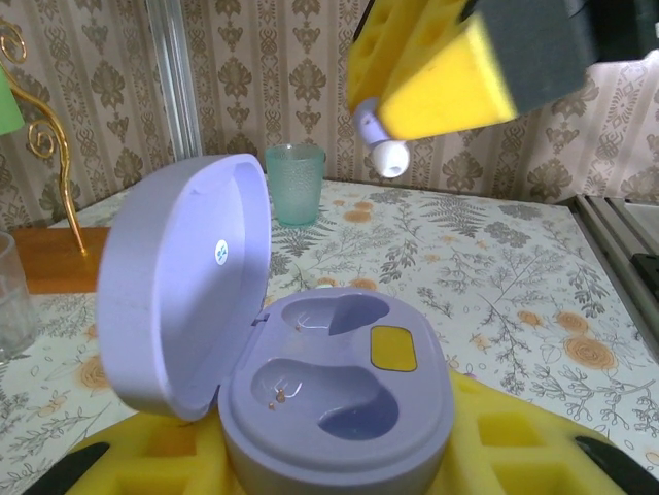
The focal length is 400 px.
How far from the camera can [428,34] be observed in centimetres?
12.2

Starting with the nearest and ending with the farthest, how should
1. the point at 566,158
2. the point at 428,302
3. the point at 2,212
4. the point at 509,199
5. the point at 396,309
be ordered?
the point at 396,309 < the point at 428,302 < the point at 2,212 < the point at 566,158 < the point at 509,199

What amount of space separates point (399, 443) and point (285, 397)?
0.88 inches

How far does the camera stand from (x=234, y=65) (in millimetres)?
725

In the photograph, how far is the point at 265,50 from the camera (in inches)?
27.42

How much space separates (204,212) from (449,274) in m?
0.401

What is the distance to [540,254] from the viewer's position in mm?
488

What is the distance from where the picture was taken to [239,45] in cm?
70.6

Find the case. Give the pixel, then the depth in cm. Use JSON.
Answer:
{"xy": [330, 397], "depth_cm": 7.0}

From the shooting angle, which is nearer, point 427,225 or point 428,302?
point 428,302

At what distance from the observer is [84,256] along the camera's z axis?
44.6cm

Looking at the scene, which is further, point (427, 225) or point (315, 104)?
point (315, 104)

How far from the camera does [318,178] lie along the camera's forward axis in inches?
20.76

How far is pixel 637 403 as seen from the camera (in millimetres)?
295

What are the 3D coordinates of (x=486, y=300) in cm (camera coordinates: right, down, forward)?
(15.6, 5.3, 40.6)

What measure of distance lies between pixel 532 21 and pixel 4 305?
0.391m

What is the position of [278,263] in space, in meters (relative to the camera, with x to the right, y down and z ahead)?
(-0.063, 0.018, 0.466)

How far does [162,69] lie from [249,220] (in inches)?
30.27
